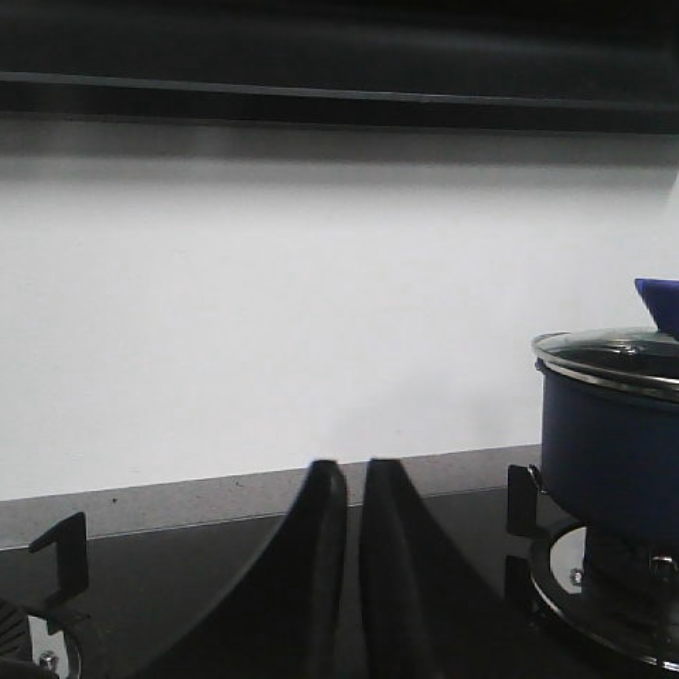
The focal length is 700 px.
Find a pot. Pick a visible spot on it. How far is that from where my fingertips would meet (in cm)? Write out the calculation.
Where the fingertips would meet: at (353, 509), depth ≈ 11.6 cm
Pot: at (674, 444), depth ≈ 34.9 cm
Ahead = object depth − fingertip depth = 34.9 − 11.6 = 23.3 cm
Right of the fingertips ≈ 15.8 cm
Down from the fingertips ≈ 3.3 cm
Distance = √(ahead² + right² + down²) = √(23.3² + 15.8² + 3.3²) = 28.3 cm
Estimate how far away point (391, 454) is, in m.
0.666
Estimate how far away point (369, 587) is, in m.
0.093
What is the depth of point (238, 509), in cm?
55.7
